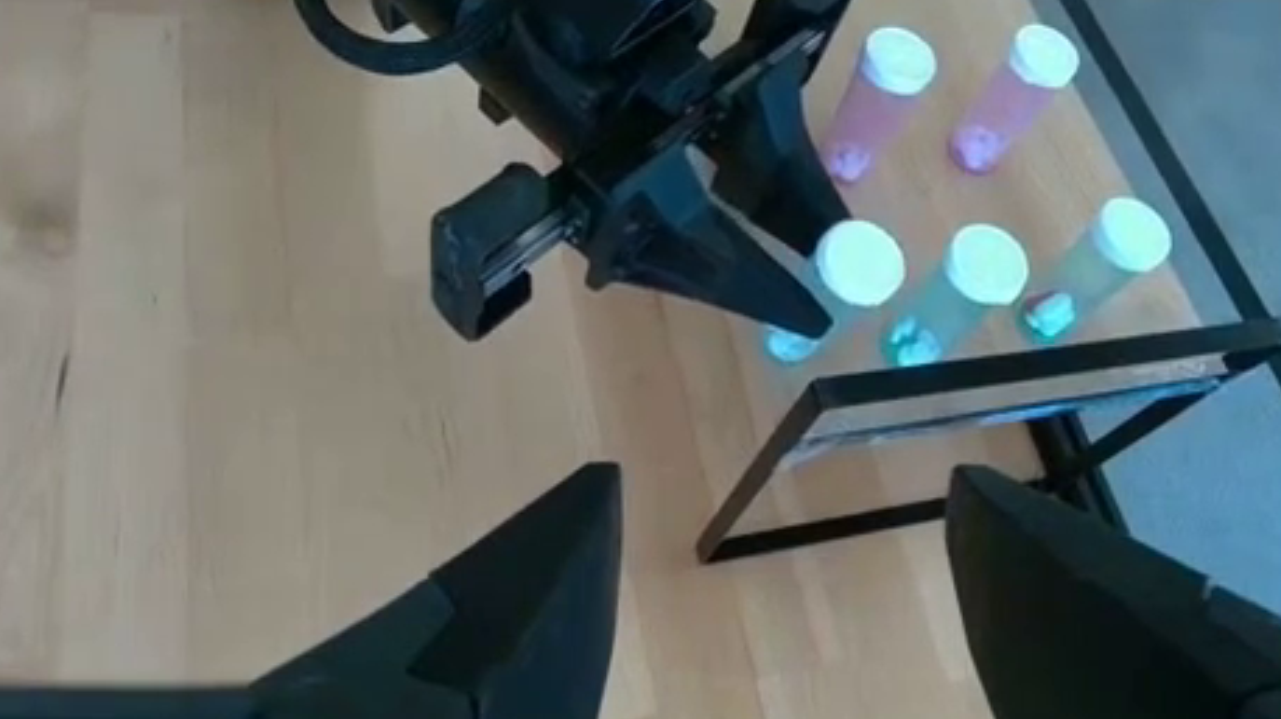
If the robot must leave behind whichever item appears nearer the top of the photo, which of the pink bottle at <1036, 74> or the white cap at <860, 267> does it take?
A: the pink bottle
B: the white cap

B

Would cropping away the right half of the photo leave the pink bottle at <1036, 74> in it?
A: no
B: yes

A

Splitting the image down the middle, would the left piece hold more or less of the white cap at <860, 267> than the right piece?
A: less
B: more

A

A caption banner slides in from one edge of the photo. From which edge, bottom or top, must it come to cover the pink bottle at <1036, 74> before the white cap at <860, 267>?
A: top
B: bottom

A

If the pink bottle at <1036, 74> were pushed directly toward the centre of the photo, which way would it move in the image, left or right?
A: left
B: right

A

